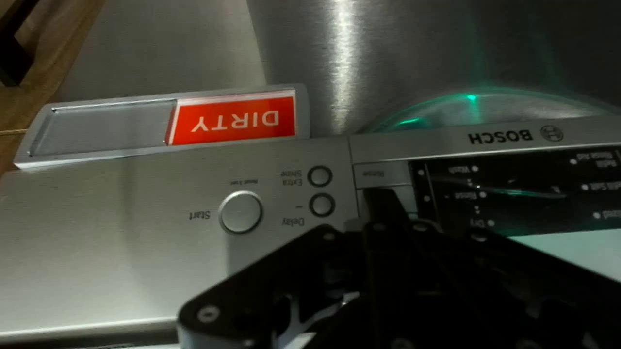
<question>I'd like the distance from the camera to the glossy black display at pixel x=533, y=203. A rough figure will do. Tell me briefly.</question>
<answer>Close to 177mm.</answer>
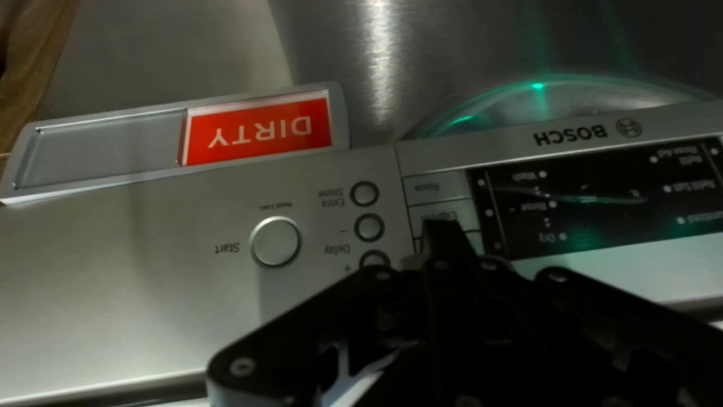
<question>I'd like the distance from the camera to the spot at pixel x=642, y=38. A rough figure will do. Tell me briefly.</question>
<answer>Close to 253mm.</answer>
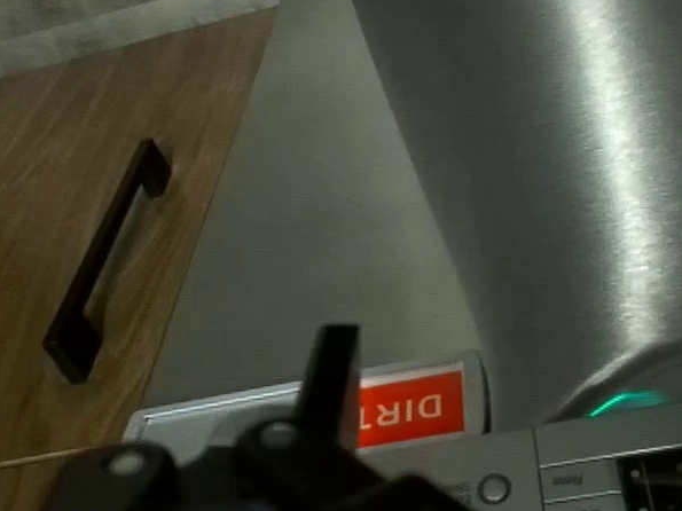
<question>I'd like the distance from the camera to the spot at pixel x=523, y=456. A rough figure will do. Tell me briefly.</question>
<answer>Close to 323mm.</answer>
